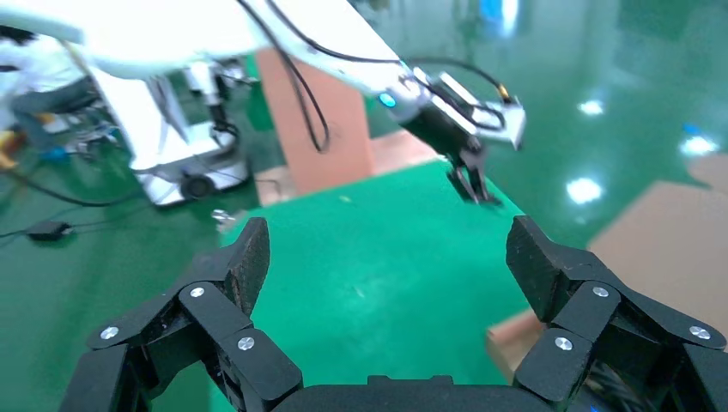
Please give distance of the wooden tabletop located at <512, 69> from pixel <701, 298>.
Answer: I can't see the wooden tabletop here.
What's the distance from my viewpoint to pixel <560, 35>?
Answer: ~8.0 ft
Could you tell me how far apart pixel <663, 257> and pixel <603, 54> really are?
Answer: ~7.3 ft
